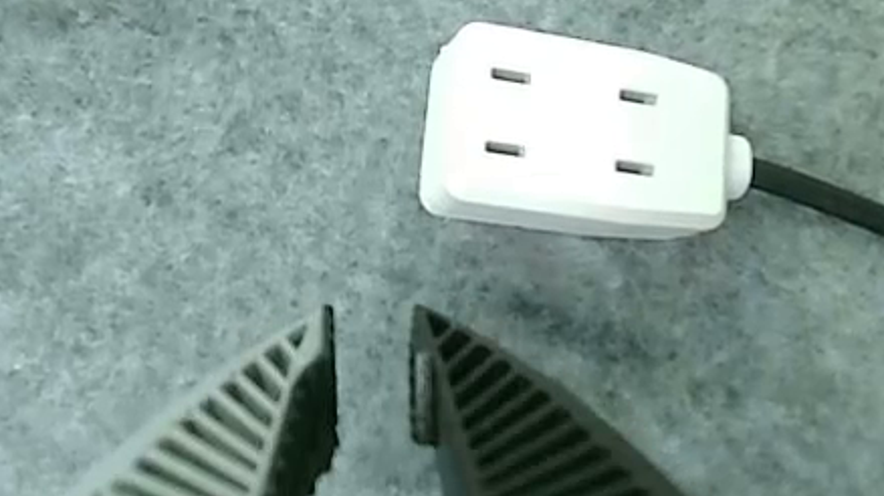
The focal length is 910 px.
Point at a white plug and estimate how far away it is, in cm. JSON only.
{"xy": [558, 134], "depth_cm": 14.5}
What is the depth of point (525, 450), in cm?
9.9
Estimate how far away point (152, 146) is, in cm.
16.4
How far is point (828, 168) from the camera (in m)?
0.170
